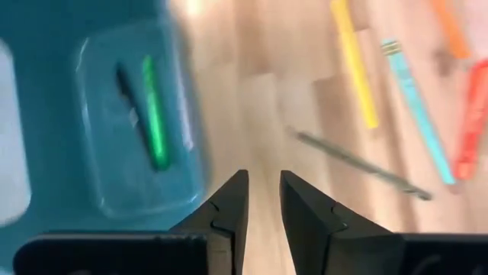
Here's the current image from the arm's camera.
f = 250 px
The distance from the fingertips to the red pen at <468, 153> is 28.6 cm.
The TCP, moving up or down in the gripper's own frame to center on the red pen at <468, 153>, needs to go 5.2 cm down.
